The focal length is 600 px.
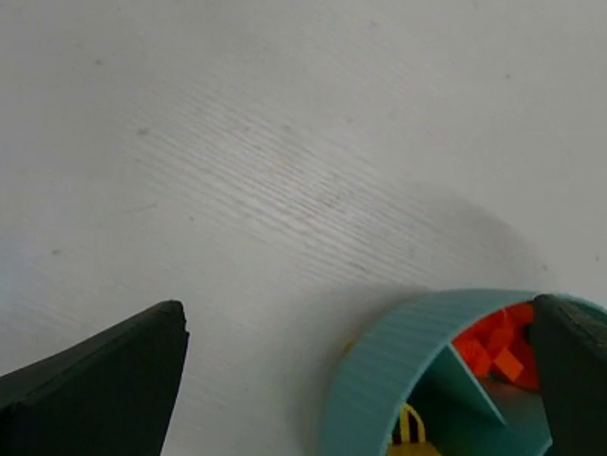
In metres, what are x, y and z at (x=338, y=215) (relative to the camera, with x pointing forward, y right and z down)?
(0.303, 0.018, -0.006)

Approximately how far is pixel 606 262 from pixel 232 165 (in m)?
0.235

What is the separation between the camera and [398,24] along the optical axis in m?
0.317

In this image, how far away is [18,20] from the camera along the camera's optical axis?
0.266 meters

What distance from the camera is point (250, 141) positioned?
29.2 centimetres

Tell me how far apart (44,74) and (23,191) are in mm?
50

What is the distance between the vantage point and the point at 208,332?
0.284 m

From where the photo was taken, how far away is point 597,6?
1.172ft

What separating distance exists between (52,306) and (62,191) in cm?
4.9

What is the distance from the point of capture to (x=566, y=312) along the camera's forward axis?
0.120 m

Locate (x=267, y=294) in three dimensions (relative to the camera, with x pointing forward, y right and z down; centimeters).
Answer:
(29.2, -1.7, 3.2)

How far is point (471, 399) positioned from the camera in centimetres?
23.1

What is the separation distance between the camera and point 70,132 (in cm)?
27.0

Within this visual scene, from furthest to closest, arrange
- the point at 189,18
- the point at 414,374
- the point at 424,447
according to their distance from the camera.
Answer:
the point at 189,18
the point at 424,447
the point at 414,374

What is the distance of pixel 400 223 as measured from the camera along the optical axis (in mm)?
313

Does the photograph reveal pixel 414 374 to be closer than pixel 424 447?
Yes

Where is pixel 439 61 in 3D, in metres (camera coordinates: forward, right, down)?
(0.323, 0.075, -0.092)

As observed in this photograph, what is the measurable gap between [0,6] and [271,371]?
0.197m

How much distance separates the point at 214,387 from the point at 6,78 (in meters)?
0.160

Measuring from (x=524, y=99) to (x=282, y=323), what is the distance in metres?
0.191

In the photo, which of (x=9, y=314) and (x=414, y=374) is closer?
(x=414, y=374)

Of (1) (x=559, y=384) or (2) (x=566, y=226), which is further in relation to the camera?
(2) (x=566, y=226)

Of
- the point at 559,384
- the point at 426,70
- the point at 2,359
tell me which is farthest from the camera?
the point at 426,70
